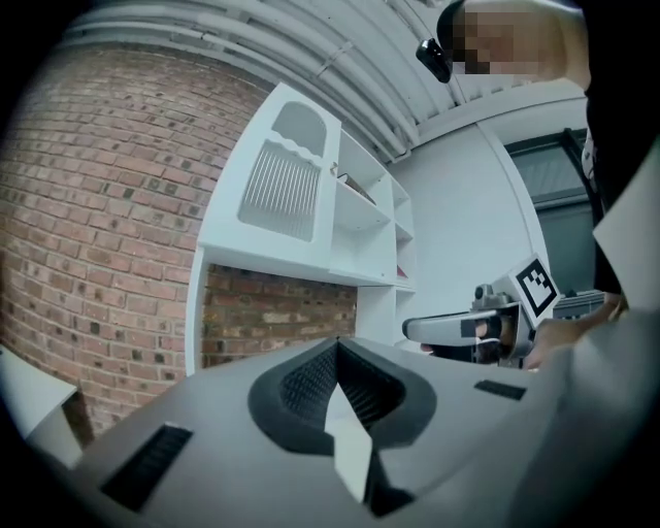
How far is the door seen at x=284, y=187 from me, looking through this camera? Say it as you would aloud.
Thirty-six centimetres

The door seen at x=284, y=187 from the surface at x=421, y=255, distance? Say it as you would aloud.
One hundred fifteen centimetres

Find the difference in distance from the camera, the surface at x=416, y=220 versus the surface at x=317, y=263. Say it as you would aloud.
Eighty-five centimetres

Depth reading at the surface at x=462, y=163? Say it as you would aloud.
Ninety-five centimetres

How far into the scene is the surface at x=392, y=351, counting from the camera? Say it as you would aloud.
Eight centimetres

